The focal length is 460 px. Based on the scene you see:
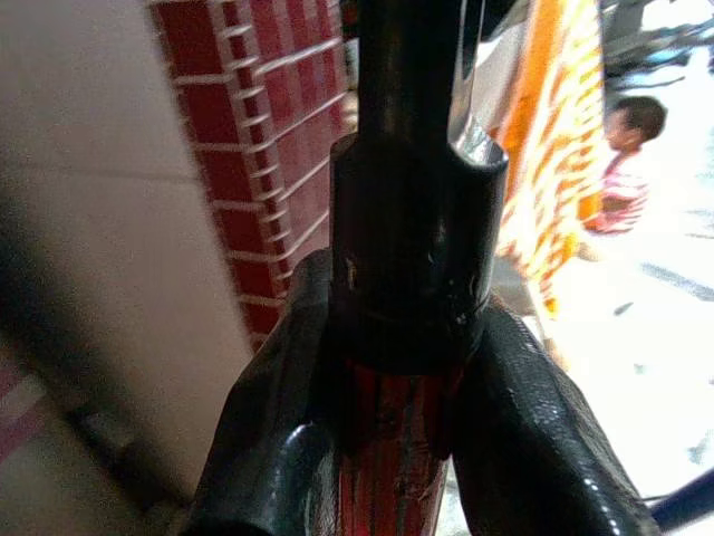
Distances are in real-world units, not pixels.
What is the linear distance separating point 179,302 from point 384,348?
0.49 metres

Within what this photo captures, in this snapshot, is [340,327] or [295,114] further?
[295,114]

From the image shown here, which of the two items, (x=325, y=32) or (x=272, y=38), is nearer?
(x=272, y=38)

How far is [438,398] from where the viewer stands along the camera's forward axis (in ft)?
0.22

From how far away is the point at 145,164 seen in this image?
0.40 meters

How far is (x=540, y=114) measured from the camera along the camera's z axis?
942 millimetres

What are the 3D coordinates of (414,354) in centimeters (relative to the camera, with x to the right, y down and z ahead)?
(0.7, 1.2, 6.1)

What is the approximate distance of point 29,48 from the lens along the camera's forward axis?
374 millimetres

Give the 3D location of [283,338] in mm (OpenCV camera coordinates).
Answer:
(-11, 11, 65)

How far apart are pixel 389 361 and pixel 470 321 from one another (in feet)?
0.04

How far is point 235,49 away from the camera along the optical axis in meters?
0.30

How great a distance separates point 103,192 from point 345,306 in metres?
0.47

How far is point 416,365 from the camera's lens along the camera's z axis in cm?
6.2

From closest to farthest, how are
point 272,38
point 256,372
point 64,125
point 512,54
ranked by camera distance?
point 256,372 < point 272,38 < point 64,125 < point 512,54

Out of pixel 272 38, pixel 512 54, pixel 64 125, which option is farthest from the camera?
pixel 512 54

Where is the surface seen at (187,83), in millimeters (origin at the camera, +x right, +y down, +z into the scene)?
(-125, -132, 327)

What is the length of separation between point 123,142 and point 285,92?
0.502 feet

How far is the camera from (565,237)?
1.13 m

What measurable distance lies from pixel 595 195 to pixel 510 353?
125.7 centimetres

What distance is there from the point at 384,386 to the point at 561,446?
2.4 centimetres

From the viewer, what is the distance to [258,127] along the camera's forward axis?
33.7 centimetres

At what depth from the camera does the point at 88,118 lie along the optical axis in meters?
0.40

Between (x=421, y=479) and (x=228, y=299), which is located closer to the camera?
(x=421, y=479)
